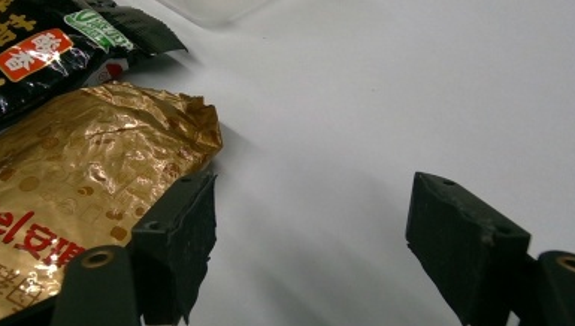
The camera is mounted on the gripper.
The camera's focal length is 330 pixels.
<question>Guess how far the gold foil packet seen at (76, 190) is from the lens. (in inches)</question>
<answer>Around 4.5 inches.</answer>
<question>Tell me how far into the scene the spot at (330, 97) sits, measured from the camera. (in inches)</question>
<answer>Around 7.1 inches.</answer>
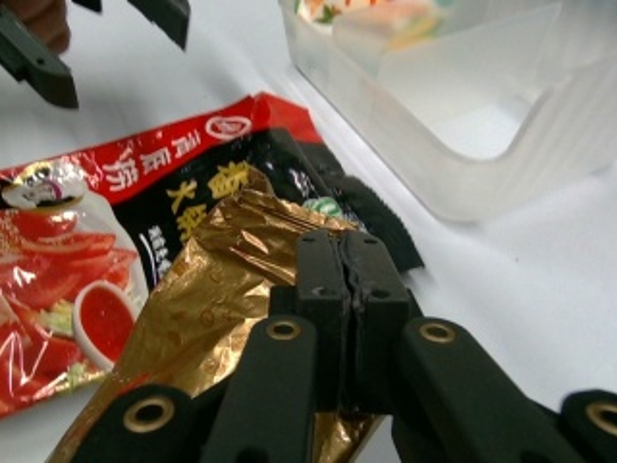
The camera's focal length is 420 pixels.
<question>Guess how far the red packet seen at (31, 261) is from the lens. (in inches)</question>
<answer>Around 7.3 inches.</answer>
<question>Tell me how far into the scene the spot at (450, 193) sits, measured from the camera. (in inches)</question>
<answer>Around 8.2 inches.</answer>
